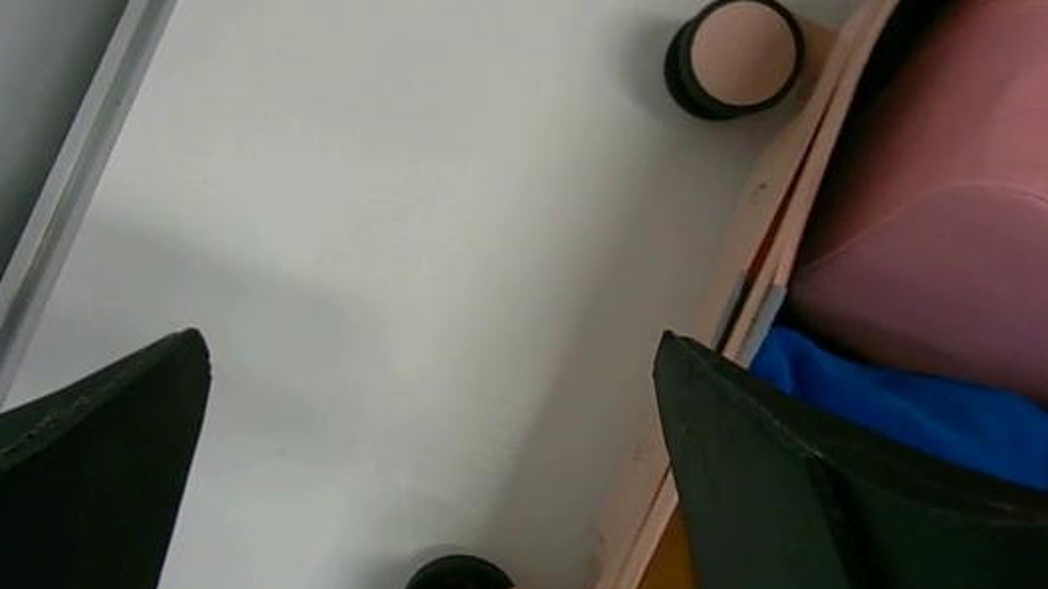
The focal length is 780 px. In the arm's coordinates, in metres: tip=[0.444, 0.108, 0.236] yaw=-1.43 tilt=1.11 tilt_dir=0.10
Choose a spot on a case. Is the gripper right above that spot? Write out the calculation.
Case: at (993, 175)
Spot straight below the gripper: (410, 403)
Offset right in the picture: about 0.180 m
Offset up in the picture: about 0.062 m
Picture right, in the arm's axes = (cos(yaw), sin(yaw)) = (cos(-1.43), sin(-1.43)) = (0.140, -0.990)
Picture up, in the arm's axes = (-sin(yaw), cos(yaw)) = (0.990, 0.140)
Move = offset right * picture right + offset up * picture up = 0.180 * (0.140, -0.990) + 0.062 * (0.990, 0.140) = (0.087, -0.170) m
New position = tip + move = (0.444, 0.108) + (0.087, -0.170) = (0.531, -0.062) m
Distance to move = sqrt(0.087^2 + (-0.170)^2) = 0.191 m
Lined up (within 0.02 m)? 0.191 >= 0.02, so no
